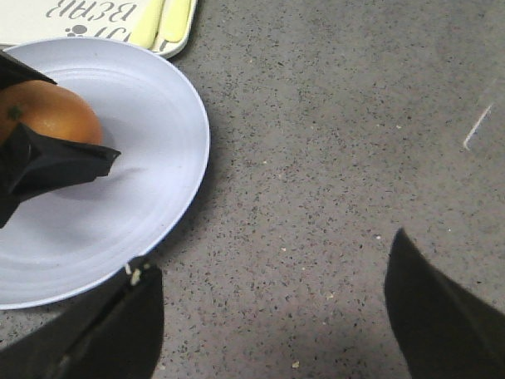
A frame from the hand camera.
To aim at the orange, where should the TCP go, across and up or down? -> left by 14.0 centimetres and up by 1.4 centimetres
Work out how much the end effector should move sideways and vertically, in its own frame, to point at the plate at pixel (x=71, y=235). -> left by 13.8 centimetres and down by 7.3 centimetres
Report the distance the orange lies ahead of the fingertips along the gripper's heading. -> 16.2 centimetres
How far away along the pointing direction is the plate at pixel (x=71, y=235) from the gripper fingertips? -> 15.4 centimetres
